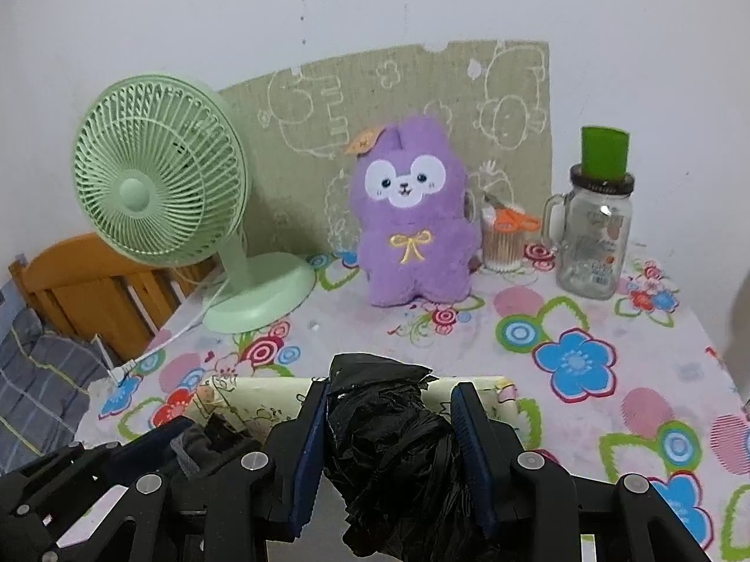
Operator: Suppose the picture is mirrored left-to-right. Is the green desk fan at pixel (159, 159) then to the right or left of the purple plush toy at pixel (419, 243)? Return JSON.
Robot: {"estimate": "right"}
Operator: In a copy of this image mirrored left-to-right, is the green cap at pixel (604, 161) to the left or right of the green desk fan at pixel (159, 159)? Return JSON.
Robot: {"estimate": "left"}
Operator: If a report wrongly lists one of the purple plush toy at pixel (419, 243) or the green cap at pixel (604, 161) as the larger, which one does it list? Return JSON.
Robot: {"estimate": "the green cap"}
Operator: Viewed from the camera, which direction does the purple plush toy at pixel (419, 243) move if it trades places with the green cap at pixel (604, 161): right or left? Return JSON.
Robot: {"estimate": "right"}
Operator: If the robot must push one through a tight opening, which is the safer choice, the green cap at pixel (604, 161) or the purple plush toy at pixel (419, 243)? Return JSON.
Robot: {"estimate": "the green cap"}
